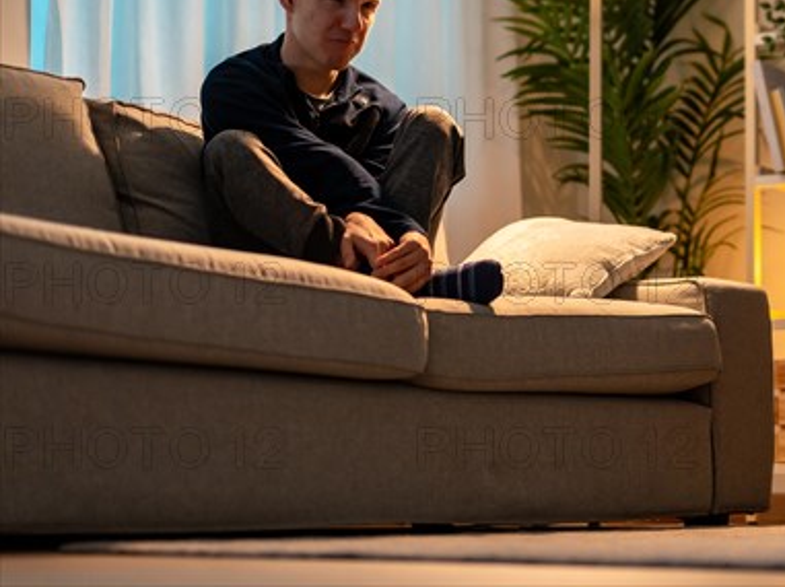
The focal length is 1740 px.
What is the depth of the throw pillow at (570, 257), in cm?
318.9
